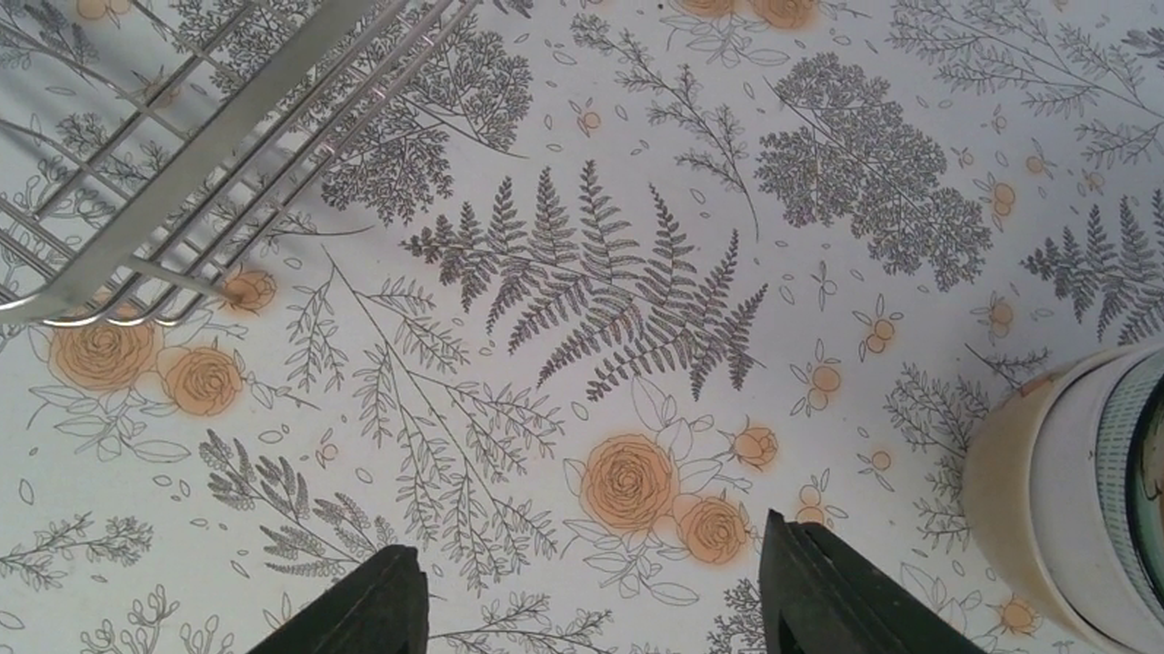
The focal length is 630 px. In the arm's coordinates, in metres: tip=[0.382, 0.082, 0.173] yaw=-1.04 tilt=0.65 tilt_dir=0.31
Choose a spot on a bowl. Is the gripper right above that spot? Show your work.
Bowl: at (1068, 518)
Spot straight below the gripper: (530, 514)
Error right in the image ≈ 0.168 m
Error up in the image ≈ 0.000 m
Image right, in the arm's axes = (cos(yaw), sin(yaw)) = (cos(-1.04), sin(-1.04)) = (0.506, -0.862)
Image up, in the arm's axes = (-sin(yaw), cos(yaw)) = (0.862, 0.506)
Move = error right · image right + error up · image up = 0.168 · (0.506, -0.862) + 0.000 · (0.862, 0.506) = (0.085, -0.145) m
Goal = tip + move = (0.382, 0.082) + (0.085, -0.145) = (0.467, -0.063) m
Distance to move = √(0.085² + (-0.145)²) = 0.168 m
Lined up (within 0.02 m)? 0.168 ≥ 0.02, so no
